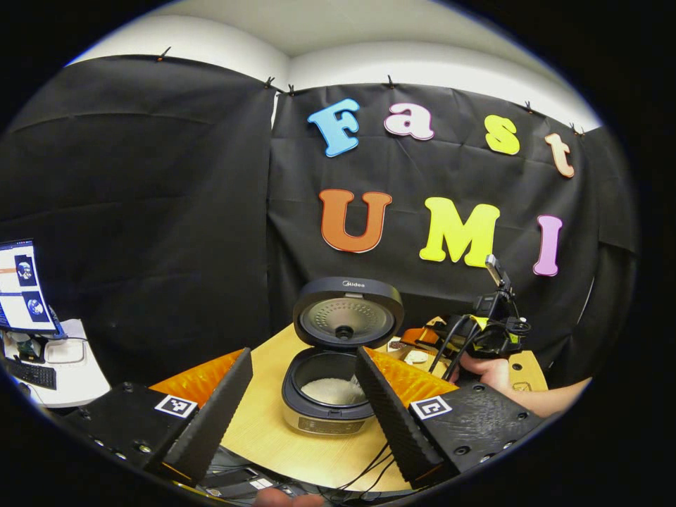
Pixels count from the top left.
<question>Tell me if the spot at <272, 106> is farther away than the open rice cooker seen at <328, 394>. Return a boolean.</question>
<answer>true</answer>
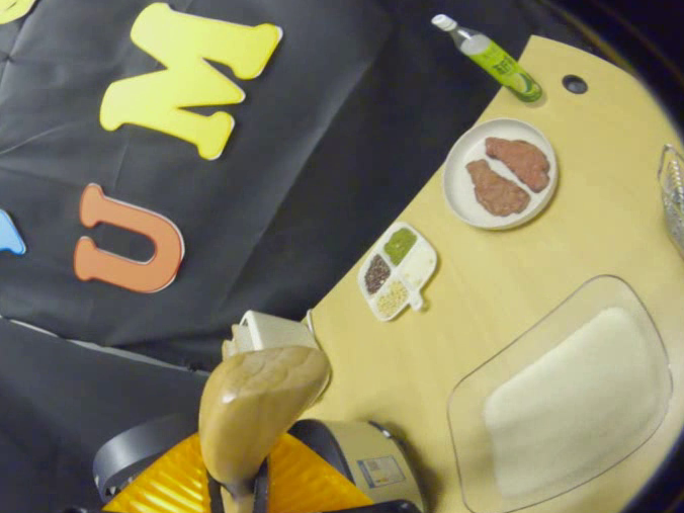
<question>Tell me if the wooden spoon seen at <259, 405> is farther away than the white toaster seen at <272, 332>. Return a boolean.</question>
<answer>false</answer>
